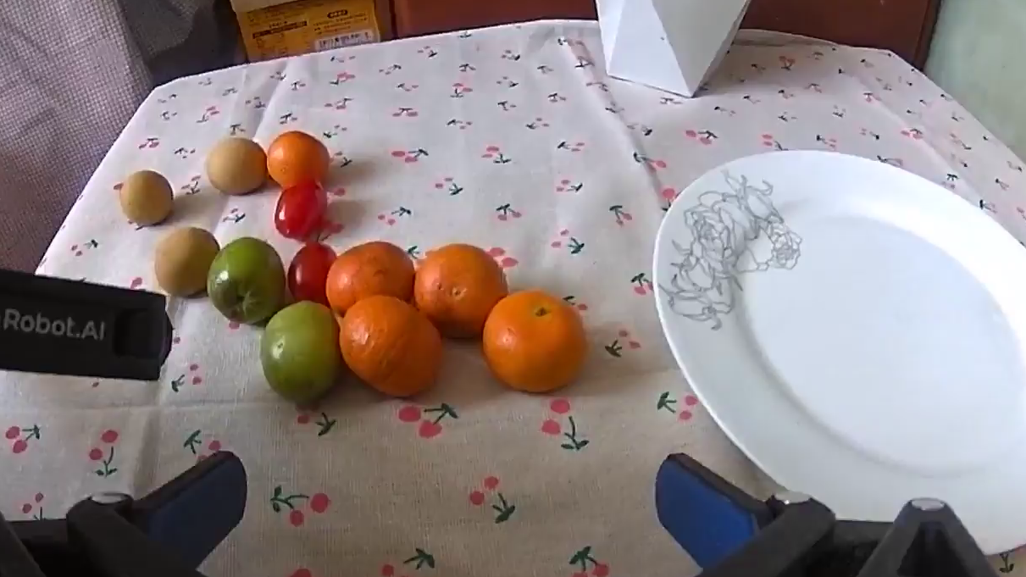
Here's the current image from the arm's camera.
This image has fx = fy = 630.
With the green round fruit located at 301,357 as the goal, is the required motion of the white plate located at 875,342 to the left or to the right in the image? Left
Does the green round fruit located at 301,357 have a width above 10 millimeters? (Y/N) Y
